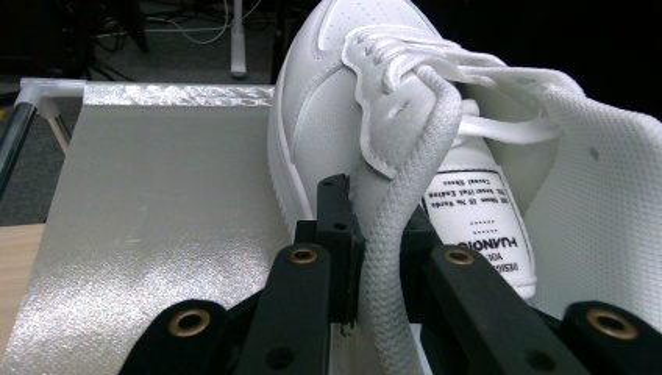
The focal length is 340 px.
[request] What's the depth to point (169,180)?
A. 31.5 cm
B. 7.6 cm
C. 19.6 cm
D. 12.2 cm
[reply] C
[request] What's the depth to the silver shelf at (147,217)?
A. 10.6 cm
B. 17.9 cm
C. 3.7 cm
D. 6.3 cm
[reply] B
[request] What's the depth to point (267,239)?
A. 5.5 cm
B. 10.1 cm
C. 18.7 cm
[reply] C
